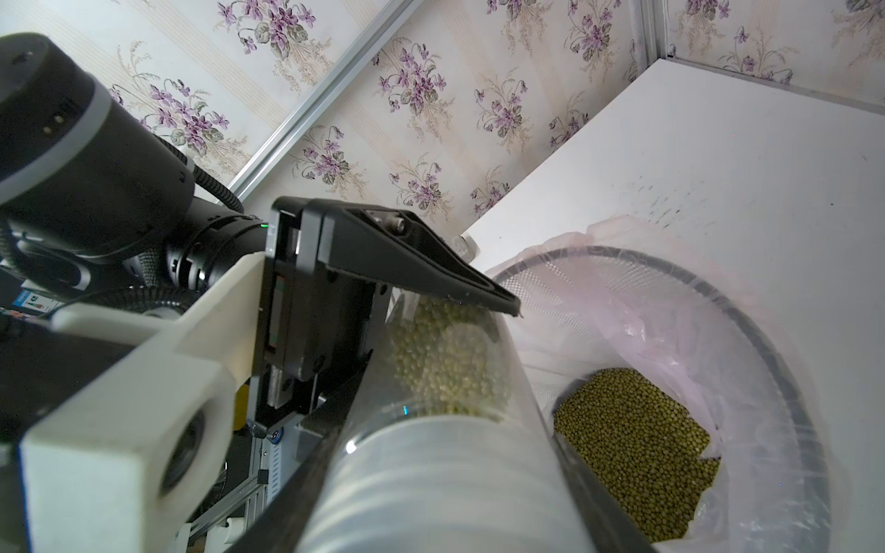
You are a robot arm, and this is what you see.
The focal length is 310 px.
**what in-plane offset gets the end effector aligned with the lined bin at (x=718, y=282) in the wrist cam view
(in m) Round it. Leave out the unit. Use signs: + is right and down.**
(+0.16, +0.00)

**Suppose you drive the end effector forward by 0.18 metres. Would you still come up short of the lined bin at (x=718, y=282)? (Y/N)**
N

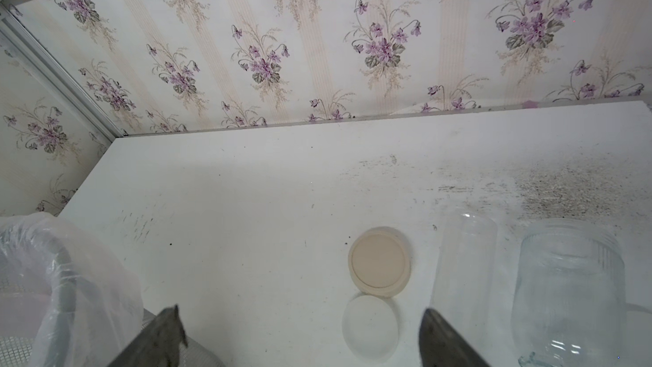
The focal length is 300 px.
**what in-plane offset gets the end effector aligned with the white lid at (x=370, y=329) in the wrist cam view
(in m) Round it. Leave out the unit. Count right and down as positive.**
(+0.09, +0.25)

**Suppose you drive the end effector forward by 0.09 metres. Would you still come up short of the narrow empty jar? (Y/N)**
Y

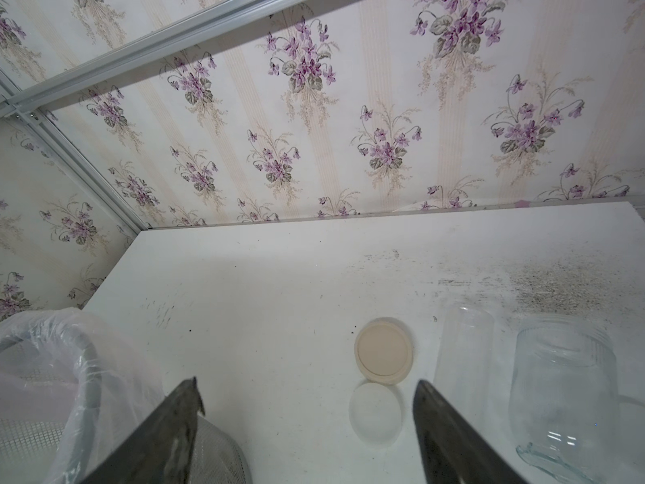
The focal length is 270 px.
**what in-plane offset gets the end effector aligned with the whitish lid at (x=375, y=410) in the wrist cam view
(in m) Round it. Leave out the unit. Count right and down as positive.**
(+0.09, +0.26)

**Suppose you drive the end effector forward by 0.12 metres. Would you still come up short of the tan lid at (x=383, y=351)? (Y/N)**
Y

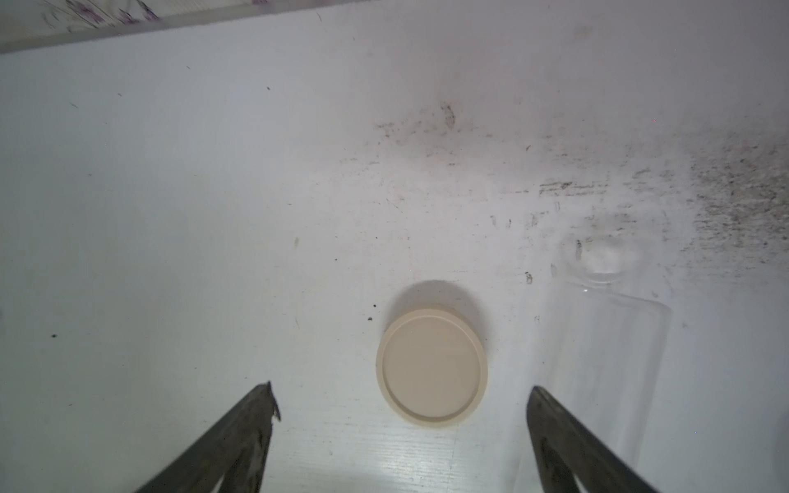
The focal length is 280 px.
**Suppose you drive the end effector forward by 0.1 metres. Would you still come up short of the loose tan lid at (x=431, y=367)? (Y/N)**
N

